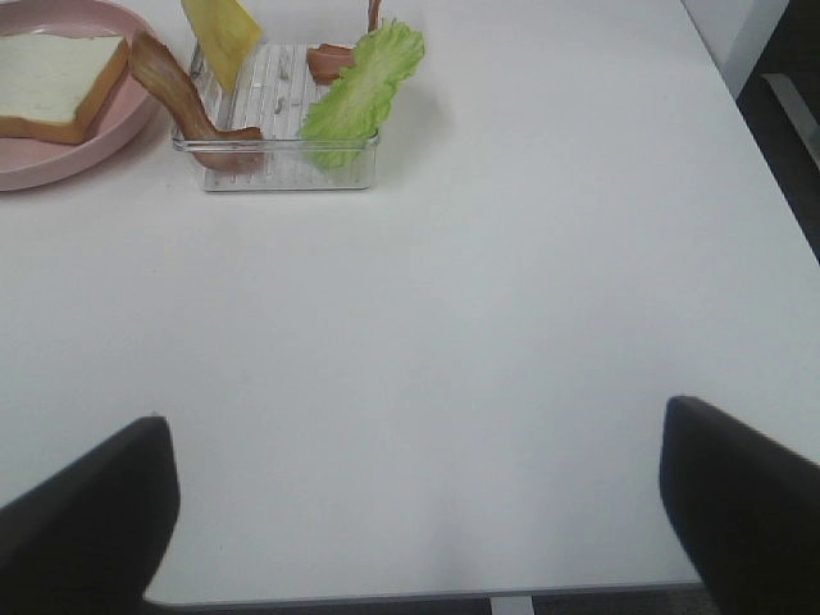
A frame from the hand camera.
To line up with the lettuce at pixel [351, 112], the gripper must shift left.
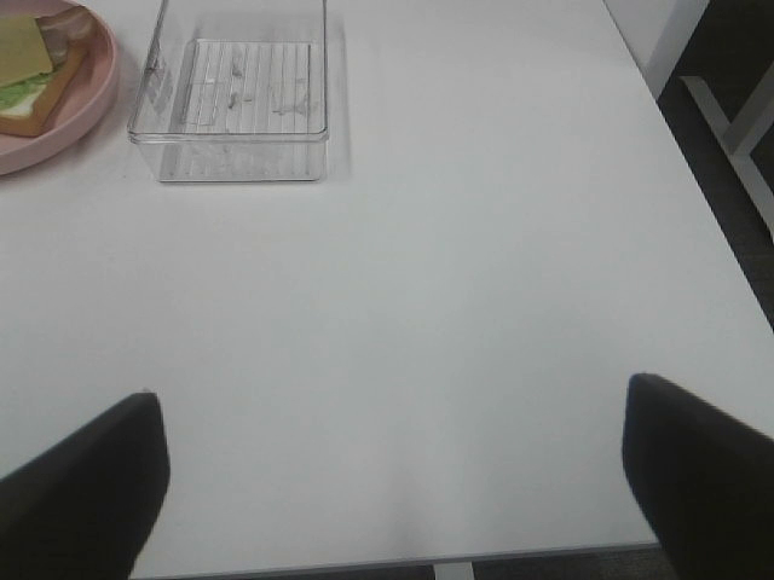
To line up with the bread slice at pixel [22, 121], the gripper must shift left.
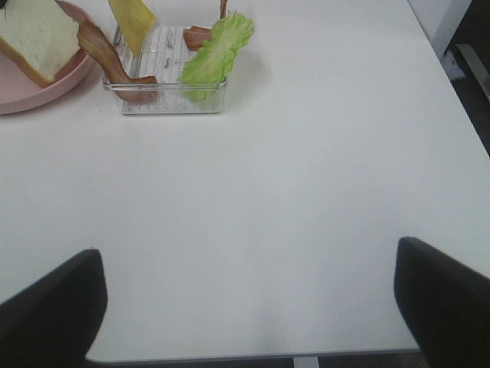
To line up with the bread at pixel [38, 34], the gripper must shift left.
